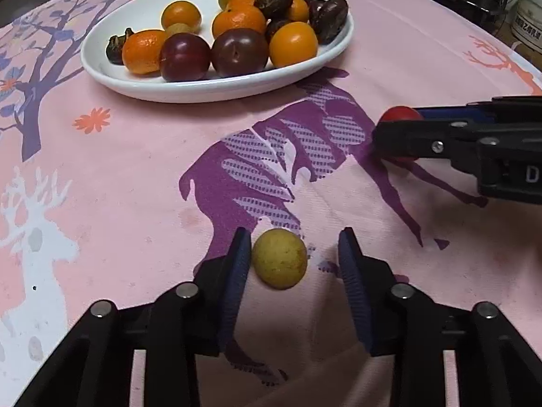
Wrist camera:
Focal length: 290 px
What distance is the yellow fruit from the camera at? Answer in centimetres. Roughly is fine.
12
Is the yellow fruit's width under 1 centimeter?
no
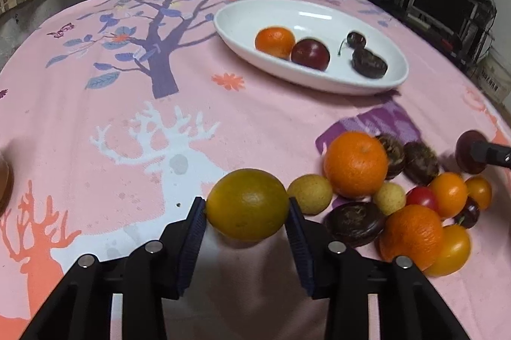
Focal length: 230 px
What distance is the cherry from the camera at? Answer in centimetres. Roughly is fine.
27
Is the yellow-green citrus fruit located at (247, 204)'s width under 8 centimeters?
yes
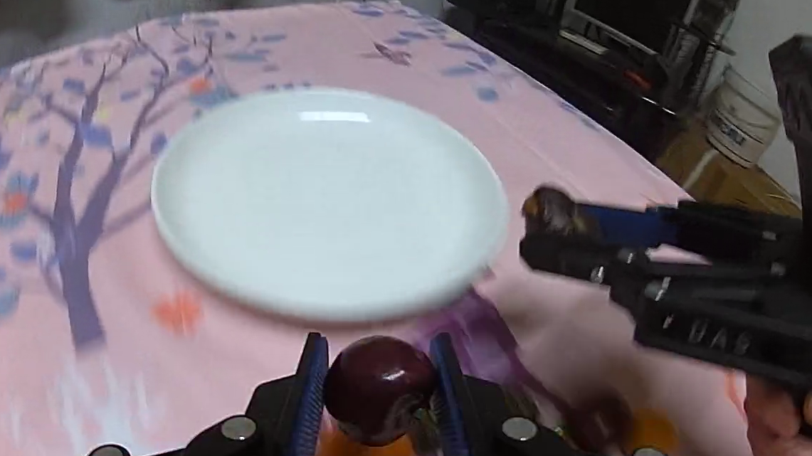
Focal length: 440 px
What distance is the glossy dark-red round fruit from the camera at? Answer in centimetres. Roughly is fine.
10
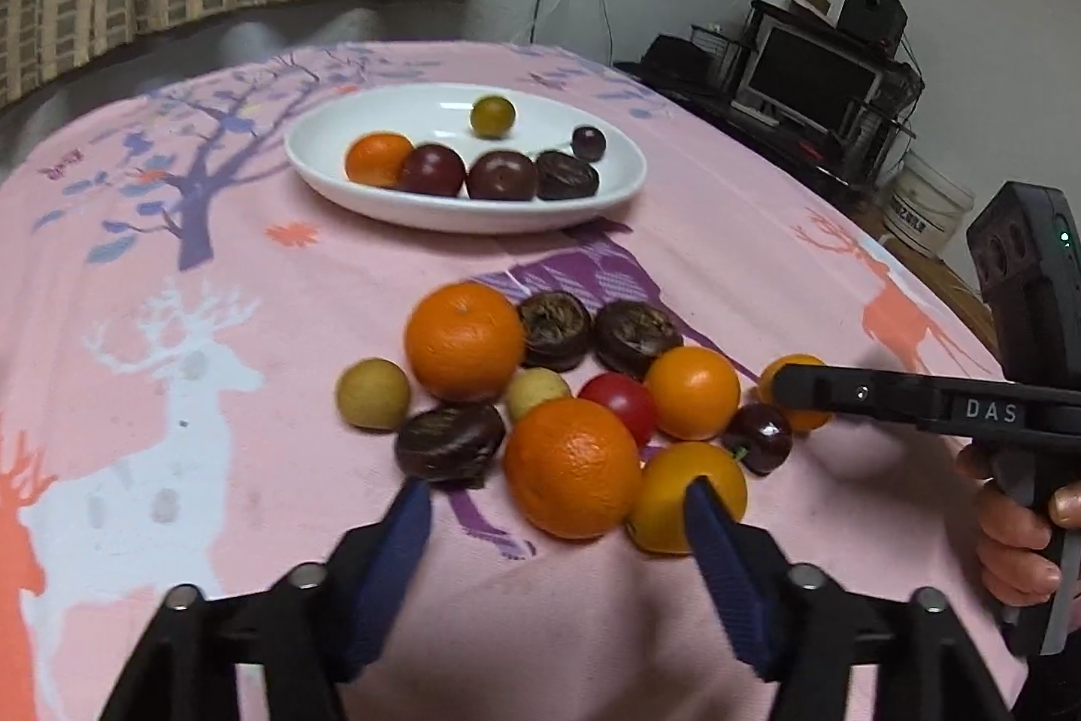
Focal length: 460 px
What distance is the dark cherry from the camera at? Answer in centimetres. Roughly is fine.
17
